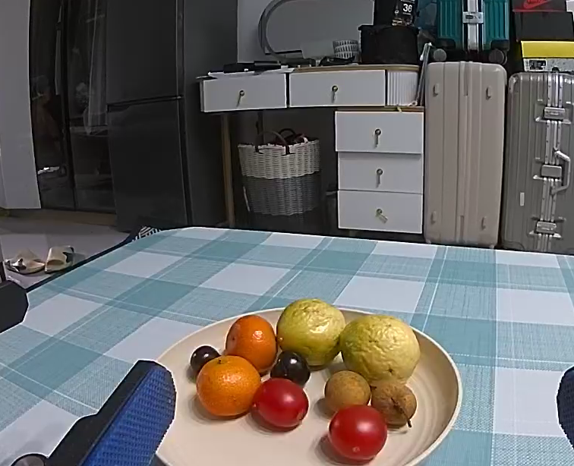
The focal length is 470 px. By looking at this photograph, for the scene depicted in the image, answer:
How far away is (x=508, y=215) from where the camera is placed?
6.434 ft

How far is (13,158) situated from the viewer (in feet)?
10.358

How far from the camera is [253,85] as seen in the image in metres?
2.289

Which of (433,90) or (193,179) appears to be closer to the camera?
(433,90)

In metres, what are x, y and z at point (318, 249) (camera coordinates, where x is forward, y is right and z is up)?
(0.613, 0.041, -0.021)

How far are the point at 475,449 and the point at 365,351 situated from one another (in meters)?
0.094

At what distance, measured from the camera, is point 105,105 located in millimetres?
2741

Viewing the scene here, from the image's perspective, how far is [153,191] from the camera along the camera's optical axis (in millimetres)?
2637

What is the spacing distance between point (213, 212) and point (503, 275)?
7.760 ft

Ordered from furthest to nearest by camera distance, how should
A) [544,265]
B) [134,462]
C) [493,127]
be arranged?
1. [493,127]
2. [544,265]
3. [134,462]

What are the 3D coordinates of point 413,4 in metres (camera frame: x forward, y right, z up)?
(1.950, 0.558, 1.081)

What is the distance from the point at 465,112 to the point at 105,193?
7.456 ft

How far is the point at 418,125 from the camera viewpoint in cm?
200.8

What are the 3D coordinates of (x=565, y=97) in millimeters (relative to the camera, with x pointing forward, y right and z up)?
(1693, 1179, 602)

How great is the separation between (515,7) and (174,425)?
7.588ft

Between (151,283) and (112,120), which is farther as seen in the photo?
(112,120)

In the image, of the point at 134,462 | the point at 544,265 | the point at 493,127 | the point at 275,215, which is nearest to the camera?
the point at 134,462

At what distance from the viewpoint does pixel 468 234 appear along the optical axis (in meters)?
2.069

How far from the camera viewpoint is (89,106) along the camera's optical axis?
282.0 centimetres

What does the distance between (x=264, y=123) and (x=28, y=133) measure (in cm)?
189.7

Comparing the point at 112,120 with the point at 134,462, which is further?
the point at 112,120

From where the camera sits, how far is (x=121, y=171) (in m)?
2.695

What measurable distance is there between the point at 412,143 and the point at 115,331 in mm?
1853
